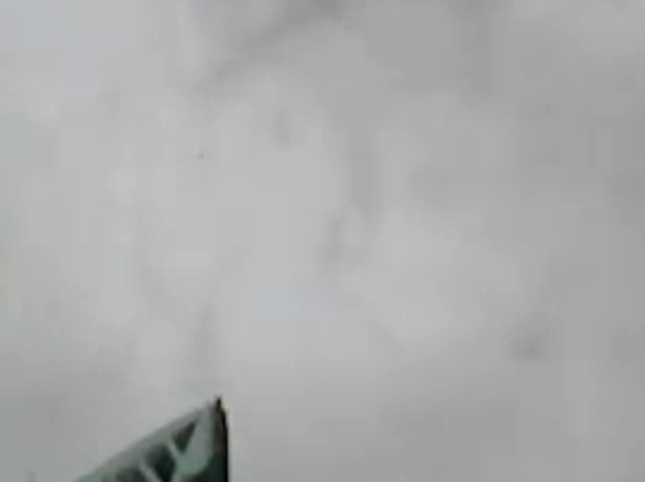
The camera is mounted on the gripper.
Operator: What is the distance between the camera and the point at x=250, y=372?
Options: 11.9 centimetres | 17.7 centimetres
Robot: 17.7 centimetres
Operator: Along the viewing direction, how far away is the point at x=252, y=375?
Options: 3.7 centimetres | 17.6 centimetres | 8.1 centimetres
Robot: 17.6 centimetres
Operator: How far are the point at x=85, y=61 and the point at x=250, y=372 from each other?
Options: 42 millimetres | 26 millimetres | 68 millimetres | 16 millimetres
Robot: 68 millimetres
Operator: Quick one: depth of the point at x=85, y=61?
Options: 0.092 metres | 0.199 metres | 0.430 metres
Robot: 0.199 metres
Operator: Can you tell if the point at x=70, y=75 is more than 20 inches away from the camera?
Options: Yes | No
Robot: No
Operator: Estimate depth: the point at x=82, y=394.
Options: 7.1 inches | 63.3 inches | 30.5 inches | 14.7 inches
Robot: 7.1 inches
